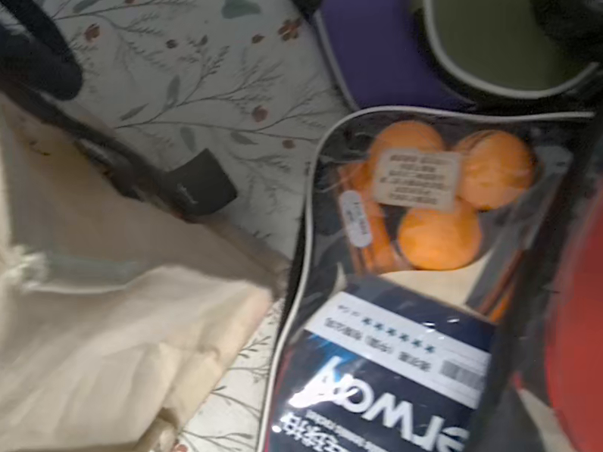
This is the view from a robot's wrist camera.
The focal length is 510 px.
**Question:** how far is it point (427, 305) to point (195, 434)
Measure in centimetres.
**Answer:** That's roughly 16.6 centimetres.

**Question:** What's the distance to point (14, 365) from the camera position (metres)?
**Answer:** Close to 0.124 metres.

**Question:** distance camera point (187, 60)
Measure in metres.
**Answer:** Looks like 0.404 metres.

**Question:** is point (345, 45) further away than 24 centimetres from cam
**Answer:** Yes

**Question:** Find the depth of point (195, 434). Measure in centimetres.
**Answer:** Maybe 33.5 centimetres.

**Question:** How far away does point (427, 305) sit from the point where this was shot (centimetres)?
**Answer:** Estimated at 30.4 centimetres.

